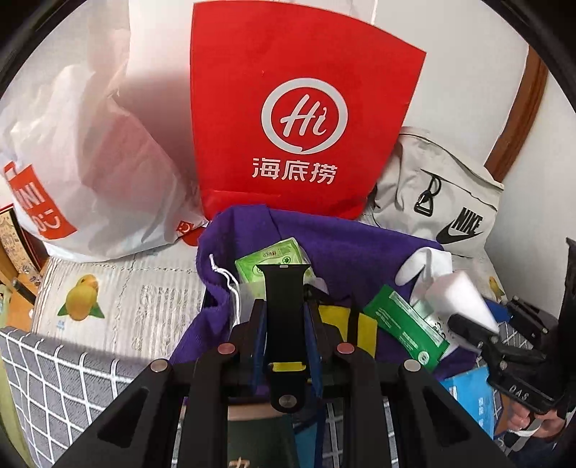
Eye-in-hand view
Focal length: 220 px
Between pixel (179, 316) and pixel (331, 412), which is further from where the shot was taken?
pixel (179, 316)
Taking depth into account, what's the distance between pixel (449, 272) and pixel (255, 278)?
23.4 centimetres
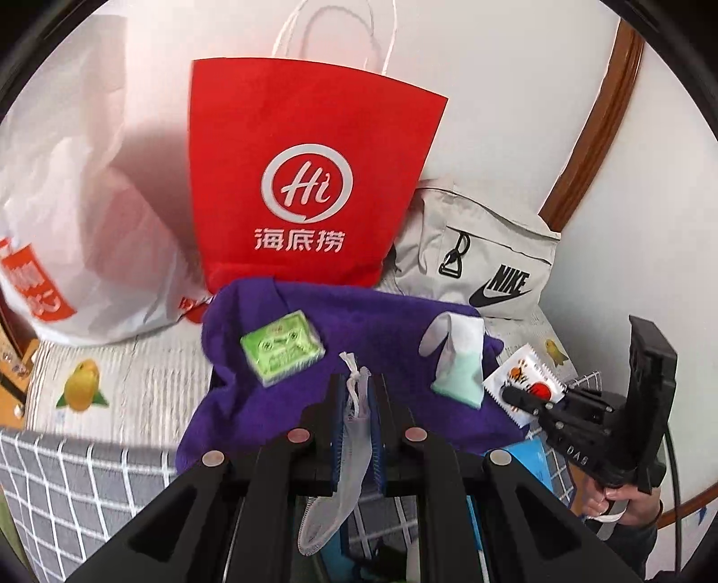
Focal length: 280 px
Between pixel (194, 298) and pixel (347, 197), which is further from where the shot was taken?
pixel (194, 298)
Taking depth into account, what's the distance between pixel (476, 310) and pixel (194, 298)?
39.3 centimetres
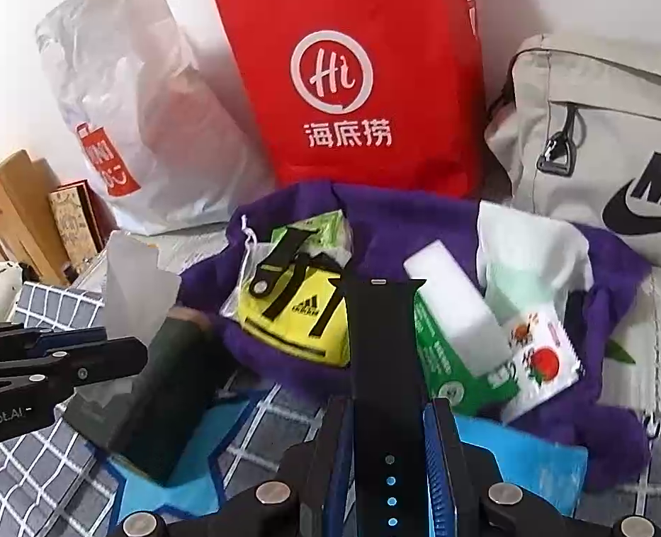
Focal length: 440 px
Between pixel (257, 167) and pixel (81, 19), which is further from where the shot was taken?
pixel (257, 167)
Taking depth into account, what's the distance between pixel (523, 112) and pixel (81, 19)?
44.6 centimetres
